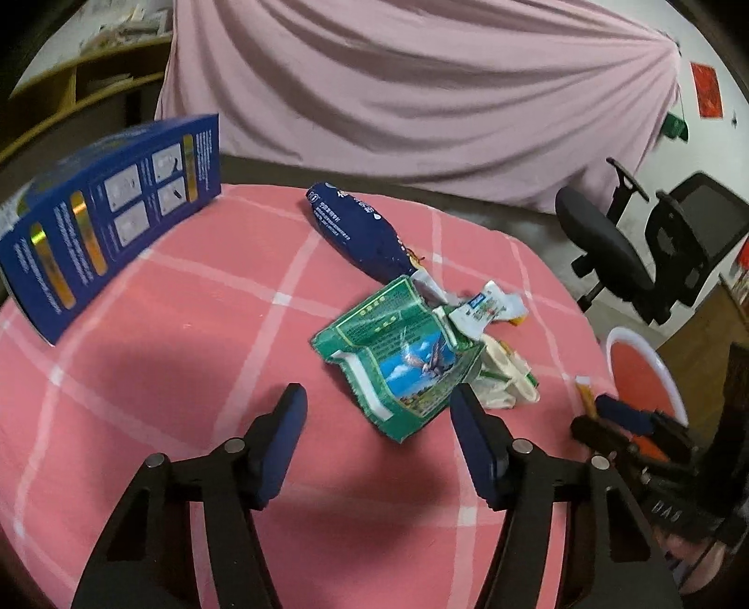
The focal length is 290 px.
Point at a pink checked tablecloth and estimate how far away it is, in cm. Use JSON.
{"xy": [187, 328], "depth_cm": 12.7}
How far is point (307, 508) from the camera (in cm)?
9.3
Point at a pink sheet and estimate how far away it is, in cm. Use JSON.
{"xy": [422, 94], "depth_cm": 68.1}
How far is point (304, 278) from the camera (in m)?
0.182
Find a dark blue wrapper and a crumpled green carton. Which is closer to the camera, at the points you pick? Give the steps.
Dark blue wrapper: at (361, 230), depth ~ 21.3 cm
Crumpled green carton: at (403, 356), depth ~ 14.4 cm
Depths: 14.4 < 21.3
Closer to the camera: crumpled green carton
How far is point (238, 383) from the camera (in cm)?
11.9
